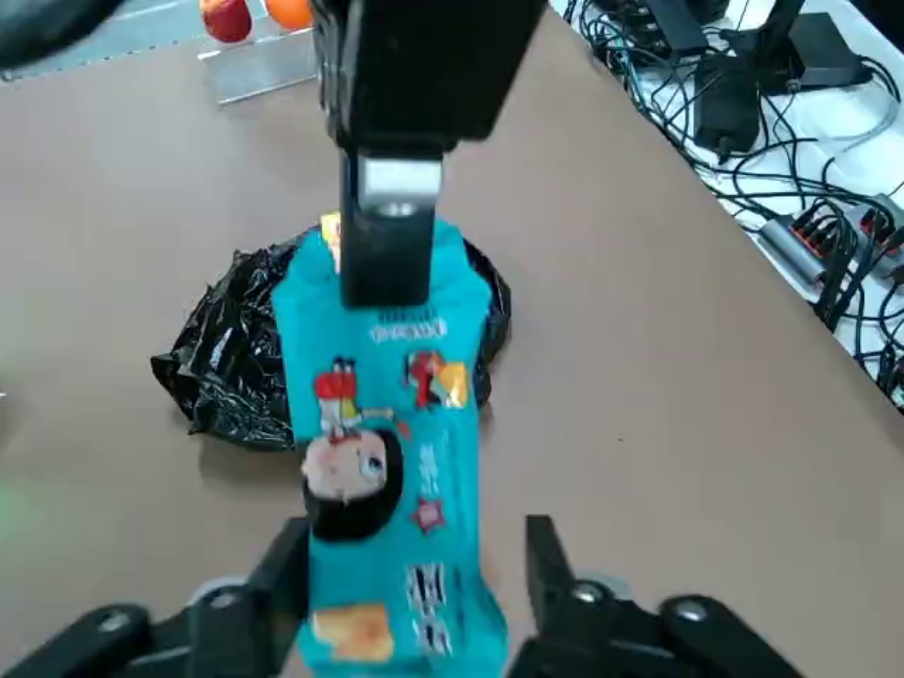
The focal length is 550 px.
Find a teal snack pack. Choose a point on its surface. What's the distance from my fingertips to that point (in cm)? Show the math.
Where the fingertips would meet: pixel (424, 533), depth ~ 15.6 cm
Teal snack pack: pixel (377, 377), depth ~ 14.6 cm
Forward = object depth - fingertip depth = 14.6 - 15.6 = -1.0 cm
Right of the fingertips ~ -1.2 cm
Down from the fingertips ~ -4.5 cm
Total distance = sqrt(forward**2 + right**2 + down**2) = sqrt((-1.0)**2 + (-1.2)**2 + (-4.5)**2) = 4.8 cm
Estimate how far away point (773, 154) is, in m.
0.801
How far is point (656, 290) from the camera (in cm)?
68.4
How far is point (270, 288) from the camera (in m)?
0.677
